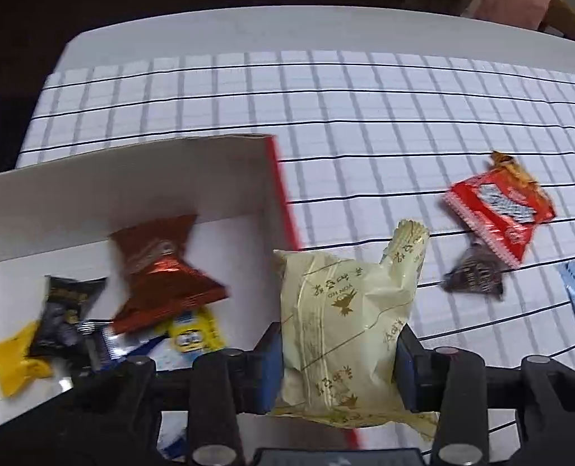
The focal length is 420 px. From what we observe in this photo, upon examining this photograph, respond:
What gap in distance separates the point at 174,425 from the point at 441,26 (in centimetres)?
60.5

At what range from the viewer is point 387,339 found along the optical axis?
123mm

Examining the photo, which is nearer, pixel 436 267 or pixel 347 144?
pixel 436 267

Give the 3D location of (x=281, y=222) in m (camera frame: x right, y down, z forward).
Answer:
(-0.004, -0.006, 0.264)

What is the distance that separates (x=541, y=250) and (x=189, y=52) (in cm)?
45.5

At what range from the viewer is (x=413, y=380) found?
0.100 metres

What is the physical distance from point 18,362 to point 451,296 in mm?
366

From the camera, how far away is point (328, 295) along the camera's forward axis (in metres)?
0.131

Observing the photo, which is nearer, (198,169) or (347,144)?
(198,169)

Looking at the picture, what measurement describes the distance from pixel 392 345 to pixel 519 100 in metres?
0.505

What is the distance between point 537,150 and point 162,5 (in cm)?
170.9

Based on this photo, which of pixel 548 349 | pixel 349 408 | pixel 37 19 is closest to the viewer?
pixel 349 408

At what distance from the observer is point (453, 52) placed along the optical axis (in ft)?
1.680

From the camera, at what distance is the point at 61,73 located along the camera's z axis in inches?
17.13

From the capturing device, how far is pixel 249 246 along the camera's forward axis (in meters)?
0.352

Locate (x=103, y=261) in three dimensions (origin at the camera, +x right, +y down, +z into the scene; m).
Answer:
(-0.157, 0.024, 0.334)

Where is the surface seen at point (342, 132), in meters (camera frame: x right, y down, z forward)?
(0.055, -0.103, 0.422)

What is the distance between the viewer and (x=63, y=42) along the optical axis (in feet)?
4.839

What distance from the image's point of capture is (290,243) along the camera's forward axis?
0.248m

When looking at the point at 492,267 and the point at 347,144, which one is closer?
the point at 492,267

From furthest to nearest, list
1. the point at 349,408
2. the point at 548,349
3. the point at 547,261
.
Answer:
the point at 547,261
the point at 548,349
the point at 349,408

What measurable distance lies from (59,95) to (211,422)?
1.547 ft

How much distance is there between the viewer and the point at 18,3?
1618mm
